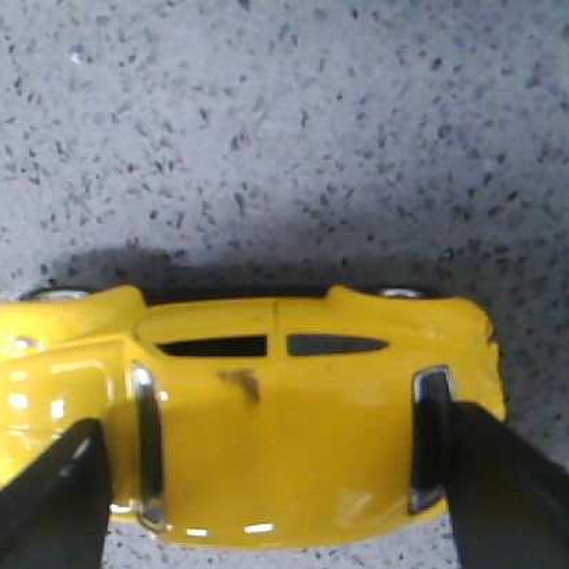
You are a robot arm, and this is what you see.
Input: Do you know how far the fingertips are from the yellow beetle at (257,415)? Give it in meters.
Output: approx. 0.010 m
